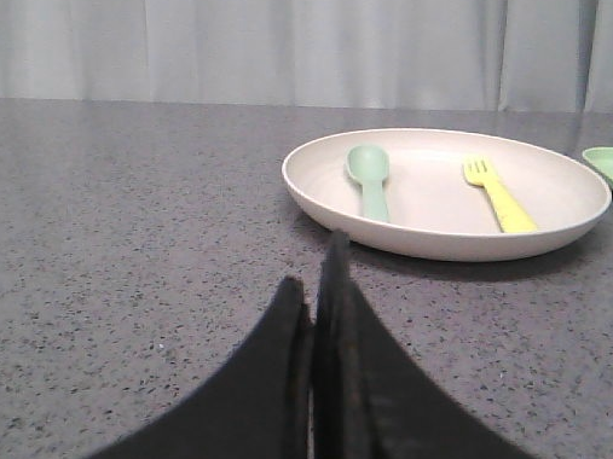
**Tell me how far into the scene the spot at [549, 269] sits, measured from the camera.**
about 35.3 centimetres

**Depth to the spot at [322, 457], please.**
about 9.3 centimetres

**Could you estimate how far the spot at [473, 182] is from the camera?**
about 46.1 centimetres

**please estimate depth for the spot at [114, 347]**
about 27.9 centimetres

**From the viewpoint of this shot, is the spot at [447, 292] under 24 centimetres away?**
no

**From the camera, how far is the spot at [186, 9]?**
about 69.7 centimetres

